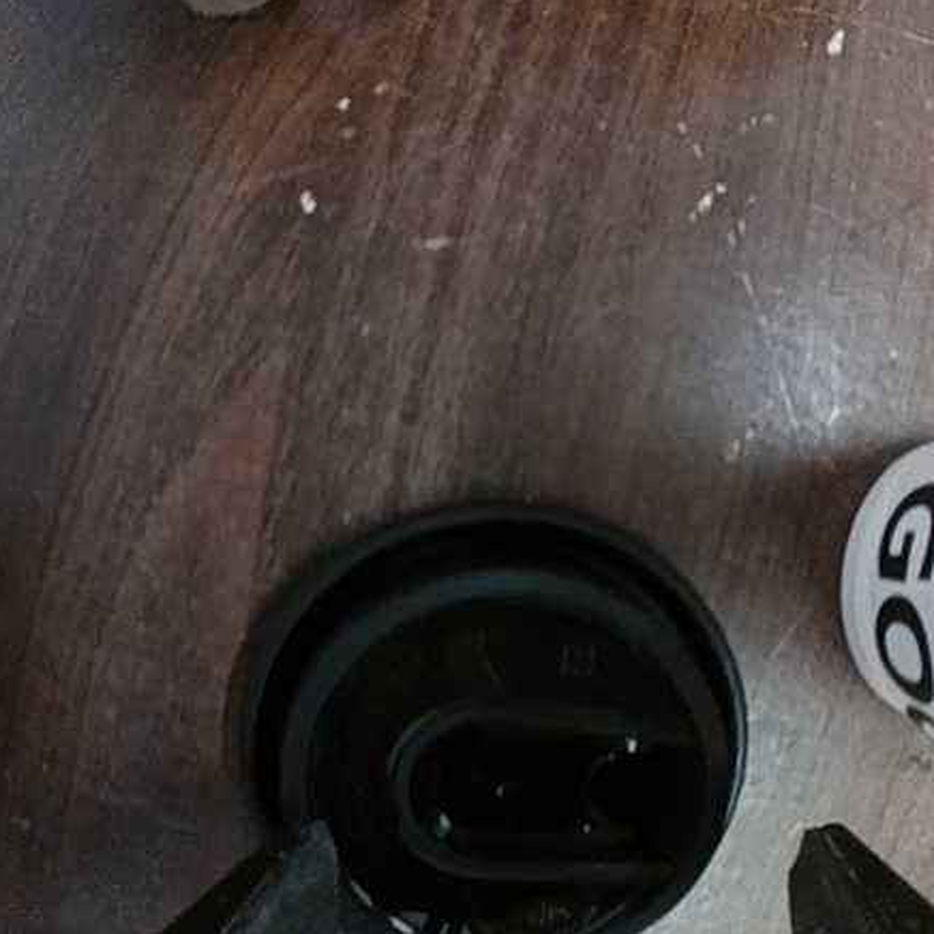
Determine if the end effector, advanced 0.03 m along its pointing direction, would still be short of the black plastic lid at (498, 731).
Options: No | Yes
No
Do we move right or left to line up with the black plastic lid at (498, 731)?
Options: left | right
left
